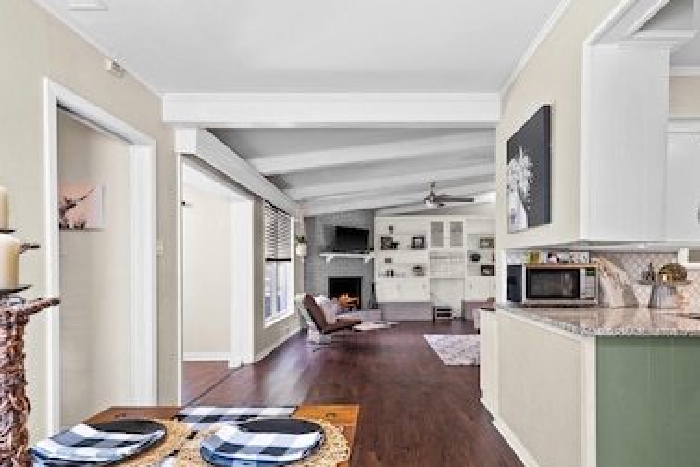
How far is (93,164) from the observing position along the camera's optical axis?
11.1 ft

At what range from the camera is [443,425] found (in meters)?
3.21

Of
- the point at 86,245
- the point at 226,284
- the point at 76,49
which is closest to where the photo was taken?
the point at 76,49

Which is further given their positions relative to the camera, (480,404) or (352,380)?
(352,380)

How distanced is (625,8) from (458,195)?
6883 millimetres

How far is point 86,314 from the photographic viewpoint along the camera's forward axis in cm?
331

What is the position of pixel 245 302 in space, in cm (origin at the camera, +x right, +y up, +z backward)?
(-124, -86, -563)

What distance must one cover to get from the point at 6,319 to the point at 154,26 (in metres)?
2.40

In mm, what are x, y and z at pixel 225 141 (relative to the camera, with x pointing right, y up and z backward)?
(-1195, 870, -4700)

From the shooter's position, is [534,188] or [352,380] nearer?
[534,188]

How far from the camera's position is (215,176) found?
4586mm

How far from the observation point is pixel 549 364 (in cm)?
224

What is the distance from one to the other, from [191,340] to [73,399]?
9.34ft

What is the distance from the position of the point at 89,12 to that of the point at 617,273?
335 centimetres

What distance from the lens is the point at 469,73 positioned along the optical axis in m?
3.07

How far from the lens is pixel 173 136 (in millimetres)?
3692

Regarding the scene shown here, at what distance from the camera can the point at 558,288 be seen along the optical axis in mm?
2826

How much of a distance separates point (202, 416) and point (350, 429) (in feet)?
1.36

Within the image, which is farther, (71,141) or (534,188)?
(71,141)

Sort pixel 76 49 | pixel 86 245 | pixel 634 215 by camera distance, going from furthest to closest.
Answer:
pixel 86 245 → pixel 76 49 → pixel 634 215

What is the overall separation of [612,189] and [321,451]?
1.77 meters

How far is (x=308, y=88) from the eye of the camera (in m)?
3.37

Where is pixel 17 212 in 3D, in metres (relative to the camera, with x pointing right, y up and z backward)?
(-1.38, 0.08, -2.05)
